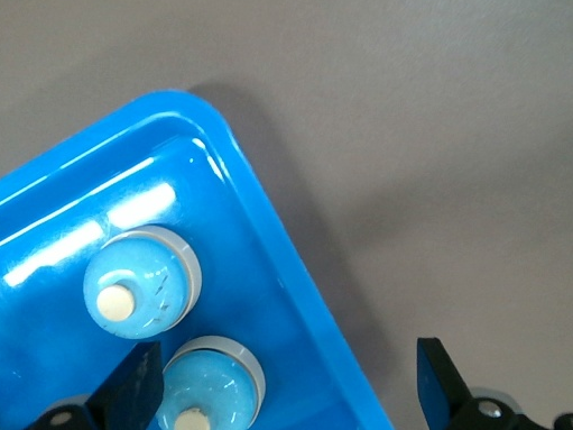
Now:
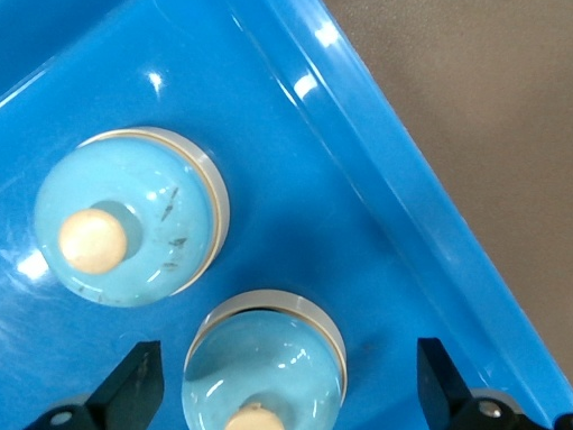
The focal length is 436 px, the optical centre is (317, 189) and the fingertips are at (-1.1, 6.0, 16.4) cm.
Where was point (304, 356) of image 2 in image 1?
[233, 384]
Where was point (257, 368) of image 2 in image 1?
[201, 387]
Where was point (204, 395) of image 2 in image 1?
[168, 398]
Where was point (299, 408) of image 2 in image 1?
[223, 415]
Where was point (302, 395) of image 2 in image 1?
[226, 408]
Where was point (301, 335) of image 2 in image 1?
[232, 371]
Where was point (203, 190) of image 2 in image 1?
[183, 275]
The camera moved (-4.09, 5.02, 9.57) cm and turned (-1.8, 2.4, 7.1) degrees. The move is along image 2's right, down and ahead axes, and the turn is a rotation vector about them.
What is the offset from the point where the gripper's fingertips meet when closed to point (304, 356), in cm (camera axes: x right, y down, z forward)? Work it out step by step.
Same point in image 1: (233, 384)
Lens distortion: small
Without the rotation = (233, 384) rotated by (1.8, -2.4, -7.1) degrees = (239, 379)
Shift in x = 239 − 304 = -65 px
Pixels from centre = 239 − 317 = -78 px
Depth = (focal length × move right − pixels from centre × move ahead) ÷ shift = (436 × (-4.09) − (-78) × 9.57) ÷ (-65) = (-1783.24 − (-746.46)) ÷ (-65) = -1036.78 ÷ (-65) = 16.0 cm
Right of the camera = (x − centre x) × depth ÷ focal length = (304 − 317) × 16.0 ÷ 436 = -0.5 cm
Down from the camera = (y − centre y) × depth ÷ focal length = (356 − 189) × 16.0 ÷ 436 = 6.1 cm
From the fingertips = (right, down, depth) − fingertips = (-0.5, 6.1, 16.0) − (-1.1, 6.0, 16.4) = (0.6, 0.1, -0.4) cm
Between the fingers? yes
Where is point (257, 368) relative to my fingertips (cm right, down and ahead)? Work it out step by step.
Same point in image 1: (201, 387)
Lens distortion: small
Without the rotation = (201, 387) rotated by (1.8, -2.4, -7.1) degrees = (208, 387)
Shift in x = 208 − 257 = -49 px
Pixels from centre = 208 − 317 = -109 px
Depth = (focal length × move right − pixels from centre × move ahead) ÷ shift = (436 × (-4.09) − (-109) × 9.57) ÷ (-49) = (-1783.24 − (-1043.13)) ÷ (-49) = -740.11 ÷ (-49) = 15.1 cm
Right of the camera = (x − centre x) × depth ÷ focal length = (257 − 317) × 15.1 ÷ 436 = -2.1 cm
Down from the camera = (y − centre y) × depth ÷ focal length = (368 − 189) × 15.1 ÷ 436 = 6.2 cm
From the fingertips = (right, down, depth) − fingertips = (-2.1, 6.2, 15.1) − (-1.1, 6.0, 16.4) = (-1.0, 0.2, -1.3) cm
Between the fingers? yes
